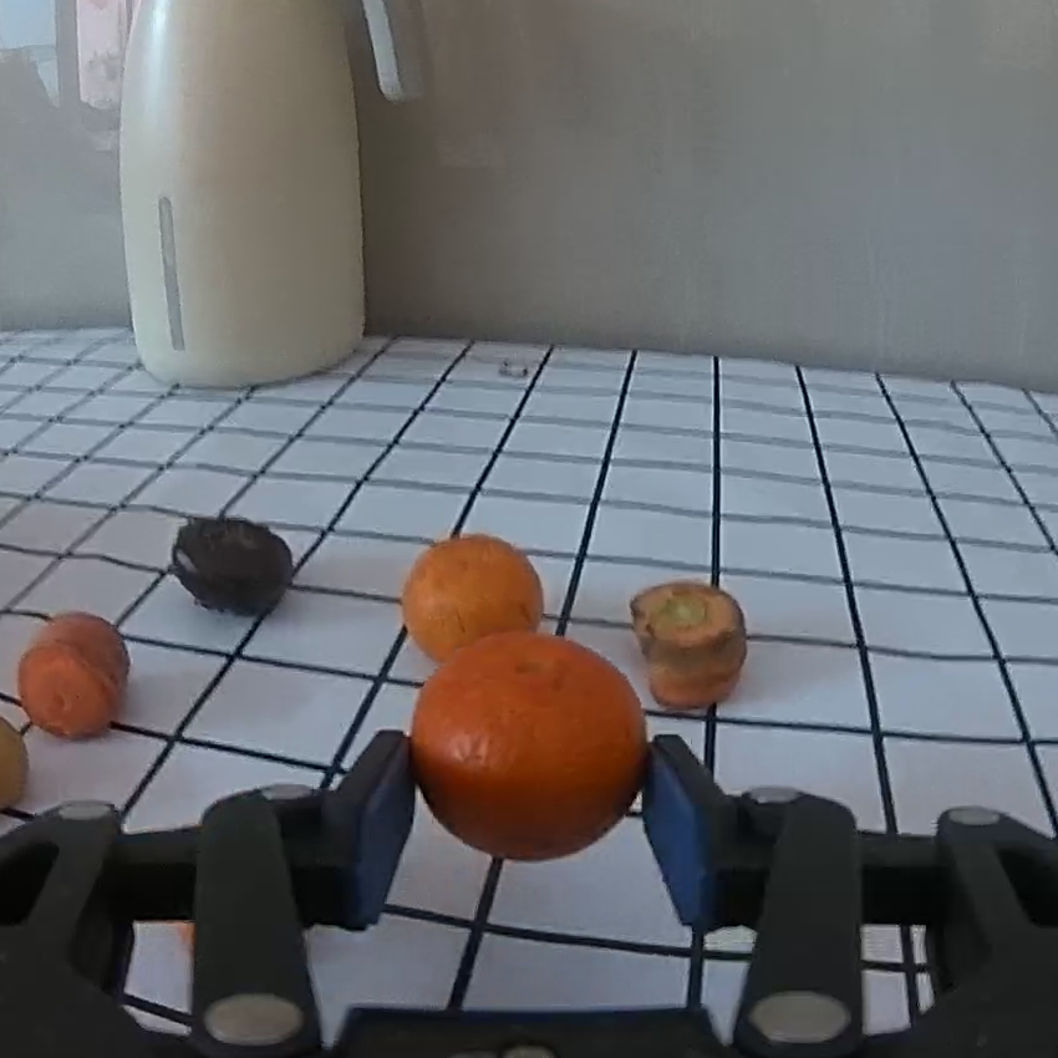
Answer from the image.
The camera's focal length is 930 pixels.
When a scanner sweeps this picture from top to bottom, does it reach the orange near [528, 736] earlier than the cream thermos jug?

no

With only the camera's flash lighting them and equally reflective surfaces, which should I tell someone will look dimmer, the dark fruit near [230, 561] or the orange near [528, 736]?

the dark fruit

Which fits the blank to make this false, closer to or farther from: 'the cream thermos jug is ___ the camera than the dark fruit near [230, 561]'?

closer to

If this photo were printed on thin paper and held up to a light, would the orange near [528, 736] look to the left or right of the cream thermos jug when seen from the back?

left

If the items were listed from top to bottom as they appear in the image, would the orange near [528, 736] come before the dark fruit near [230, 561]?

no

Pulling a string tight with the orange near [528, 736] as the anchor and the dark fruit near [230, 561] as the far end, which way does it stretch in the image, left or right?

left

